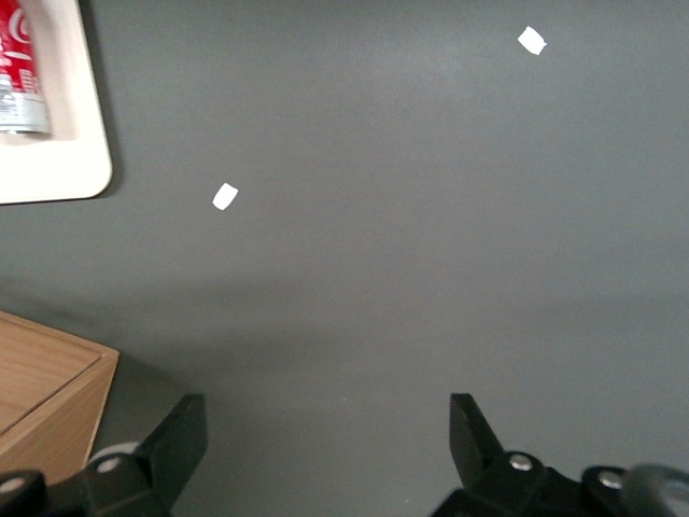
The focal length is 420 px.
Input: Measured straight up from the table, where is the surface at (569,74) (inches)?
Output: 0.0 inches.
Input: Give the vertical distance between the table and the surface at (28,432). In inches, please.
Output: 6.4 inches.
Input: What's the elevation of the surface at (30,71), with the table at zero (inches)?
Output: 0.7 inches.
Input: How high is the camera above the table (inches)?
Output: 18.8 inches.
